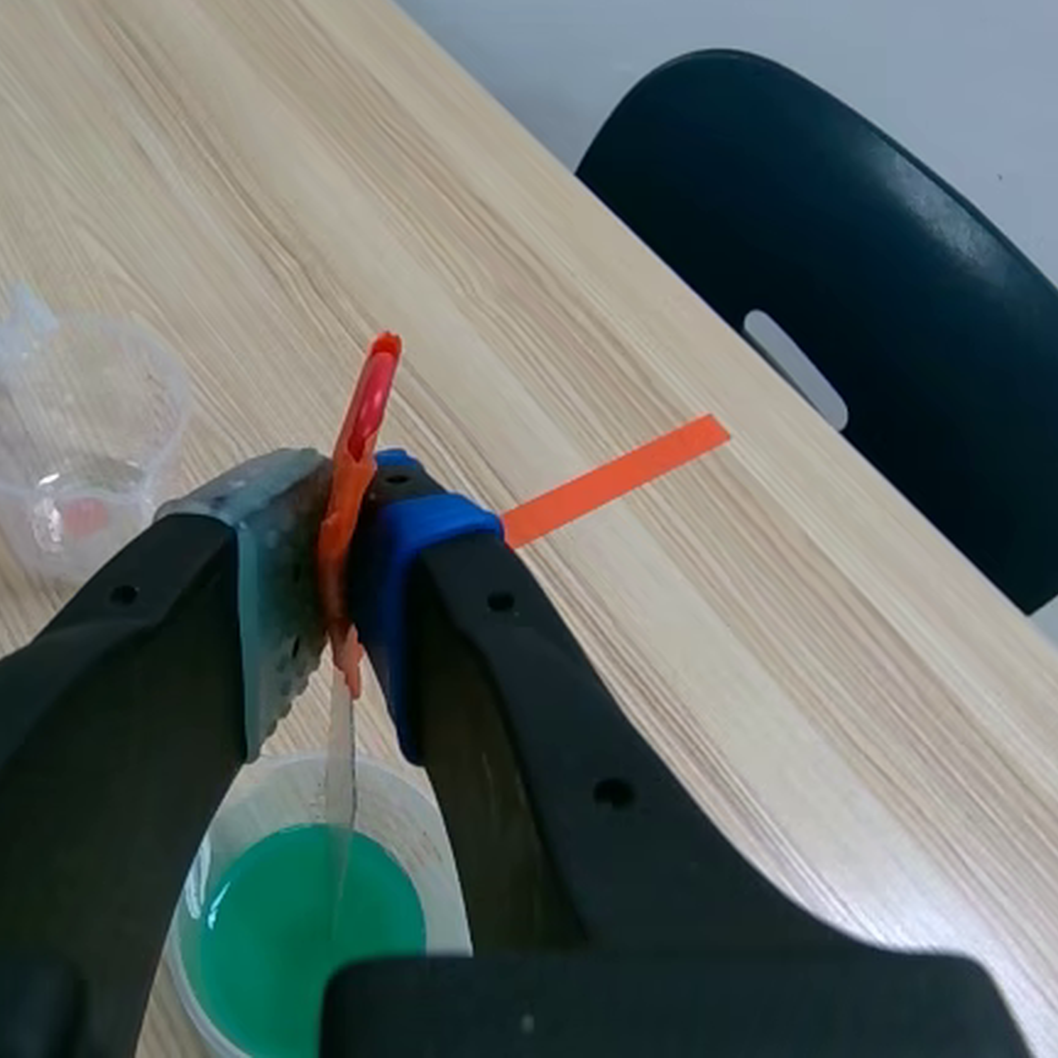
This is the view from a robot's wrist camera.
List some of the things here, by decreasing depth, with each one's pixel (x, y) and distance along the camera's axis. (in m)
1. orange strip: [689, 442], 0.529 m
2. clear plastic measuring cup: [273, 794], 0.382 m
3. cup with green liquid: [275, 900], 0.346 m

